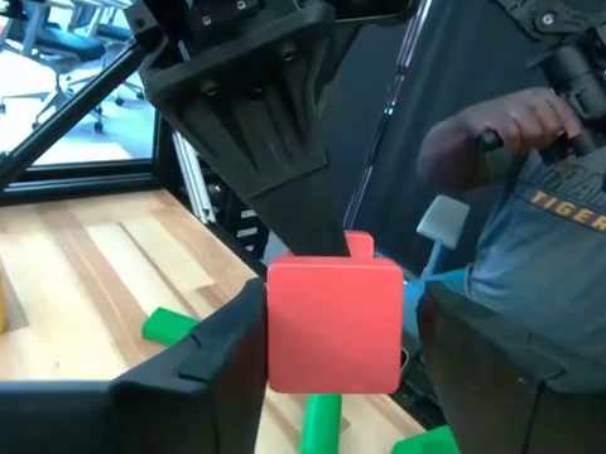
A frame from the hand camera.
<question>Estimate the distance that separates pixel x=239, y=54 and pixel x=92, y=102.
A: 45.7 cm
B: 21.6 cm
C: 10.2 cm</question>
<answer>A</answer>
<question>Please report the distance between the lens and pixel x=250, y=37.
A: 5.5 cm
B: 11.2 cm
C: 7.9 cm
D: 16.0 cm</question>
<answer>B</answer>
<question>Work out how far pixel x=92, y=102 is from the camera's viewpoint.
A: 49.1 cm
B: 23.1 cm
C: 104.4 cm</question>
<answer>A</answer>
